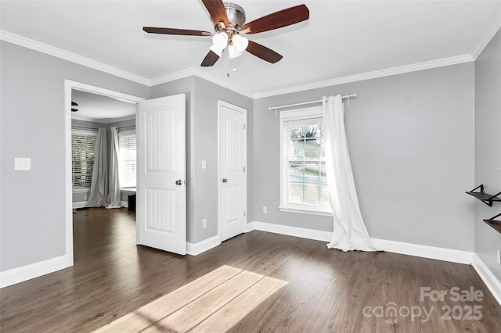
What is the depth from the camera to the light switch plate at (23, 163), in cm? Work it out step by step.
Edge pixels: (14, 164), (31, 164)
True size across the view ≈ 17.4 cm
Size in pixels = 31 - 14 = 17 px
Focal length ≈ 250 px
Depth = focal length · true size / size in pixels = 250 · 17.4 / 17 = 255.9 cm
